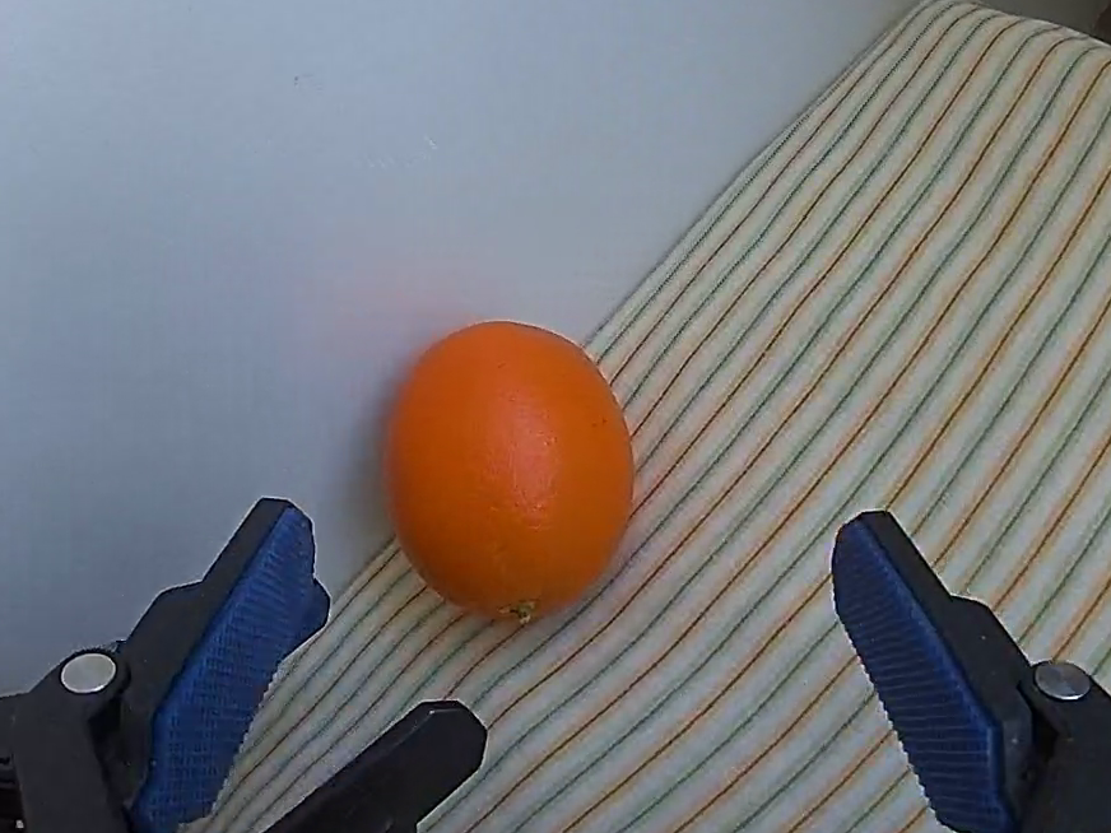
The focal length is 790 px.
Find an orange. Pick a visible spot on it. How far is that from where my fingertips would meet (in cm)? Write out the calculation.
Where the fingertips would meet: at (572, 523), depth ≈ 12.9 cm
Orange: at (512, 469), depth ≈ 16.8 cm
Forward = object depth - fingertip depth = 16.8 - 12.9 = 3.9 cm
Right of the fingertips ≈ -1.3 cm
Down from the fingertips ≈ -0.1 cm
Total distance = sqrt(forward^2 + right^2 + down^2) = sqrt(3.9^2 + (-1.3)^2 + (-0.1)^2) = 4.1 cm
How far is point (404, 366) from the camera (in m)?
0.214
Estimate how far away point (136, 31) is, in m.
0.139
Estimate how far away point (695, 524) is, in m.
0.171
